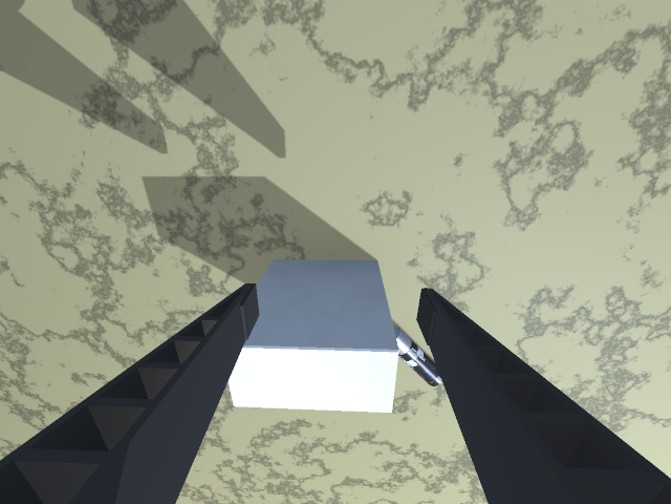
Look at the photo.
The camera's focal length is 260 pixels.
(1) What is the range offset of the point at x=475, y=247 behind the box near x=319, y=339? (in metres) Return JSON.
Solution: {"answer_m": 0.076}
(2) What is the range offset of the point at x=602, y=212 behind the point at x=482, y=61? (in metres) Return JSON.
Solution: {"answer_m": 0.031}
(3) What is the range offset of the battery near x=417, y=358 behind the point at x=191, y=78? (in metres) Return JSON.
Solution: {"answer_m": 0.058}
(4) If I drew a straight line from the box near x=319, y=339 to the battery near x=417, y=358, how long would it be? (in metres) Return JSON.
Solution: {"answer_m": 0.136}
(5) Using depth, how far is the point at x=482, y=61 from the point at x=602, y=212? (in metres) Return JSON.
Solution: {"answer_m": 0.137}
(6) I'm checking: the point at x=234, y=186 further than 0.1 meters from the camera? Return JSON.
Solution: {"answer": true}
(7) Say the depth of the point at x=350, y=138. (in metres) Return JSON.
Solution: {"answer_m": 0.178}
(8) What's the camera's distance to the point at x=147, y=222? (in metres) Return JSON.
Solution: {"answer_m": 0.208}
